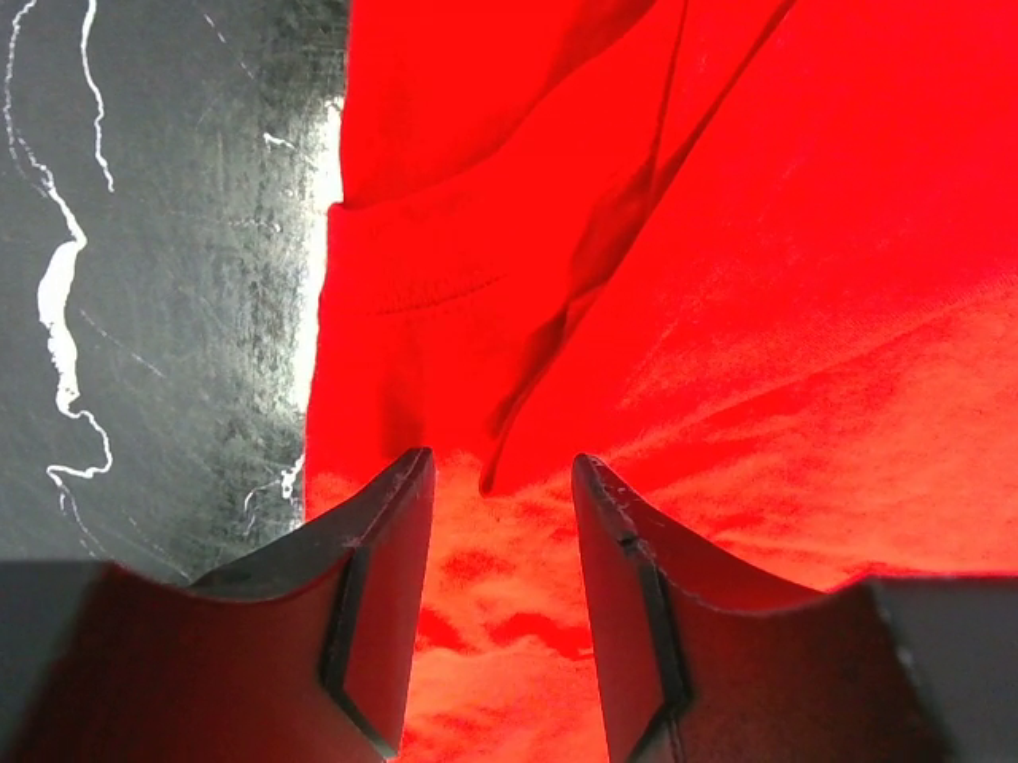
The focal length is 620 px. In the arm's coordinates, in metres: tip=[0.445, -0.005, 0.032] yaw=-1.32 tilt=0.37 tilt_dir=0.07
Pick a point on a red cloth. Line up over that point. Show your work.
Red cloth: at (694, 242)
Where the gripper would land: (500, 439)
Gap right in the picture ≈ 0.042 m
Gap up in the picture ≈ 0.051 m
Picture right, in the arm's axes = (cos(yaw), sin(yaw)) = (cos(-1.32), sin(-1.32)) = (0.248, -0.969)
Picture up, in the arm's axes = (-sin(yaw), cos(yaw)) = (0.969, 0.248)
Move = gap right × picture right + gap up × picture up = 0.042 × (0.248, -0.969) + 0.051 × (0.969, 0.248) = (0.060, -0.028) m
Target = tip + move = (0.445, -0.005) + (0.060, -0.028) = (0.505, -0.033) m
Length of the move = √(0.060² + (-0.028)²) = 0.066 m
Lined up to begin with (within 0.02 m)? 0.066 ≥ 0.02, so no
